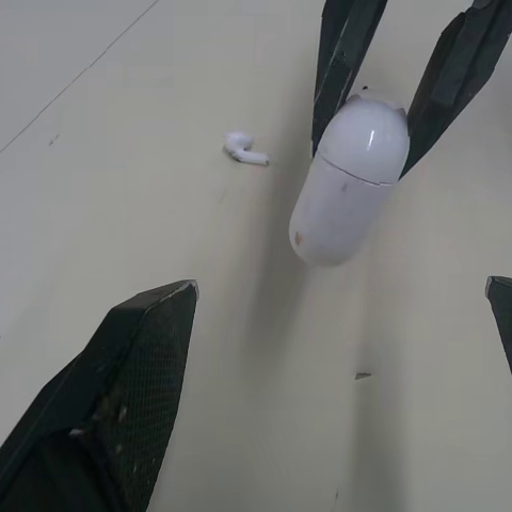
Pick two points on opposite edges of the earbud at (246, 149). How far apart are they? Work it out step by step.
Physical span ≈ 3.0 cm
Endpoints: (225, 140), (268, 159)
Span in pixels = √((268 - 225)² + (159 - 140)²) = 47 px
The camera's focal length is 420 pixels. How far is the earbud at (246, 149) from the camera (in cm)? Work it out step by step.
Depth = focal length · physical span / span in pixels = 420 · 3.0 / 47 = 26.8 cm
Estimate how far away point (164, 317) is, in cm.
8.0
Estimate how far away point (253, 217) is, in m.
0.227
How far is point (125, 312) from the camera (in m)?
0.074
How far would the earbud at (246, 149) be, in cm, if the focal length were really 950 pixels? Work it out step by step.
Depth = focal length · physical span / span in pixels = 950 · 3.0 / 47 = 60.6 cm
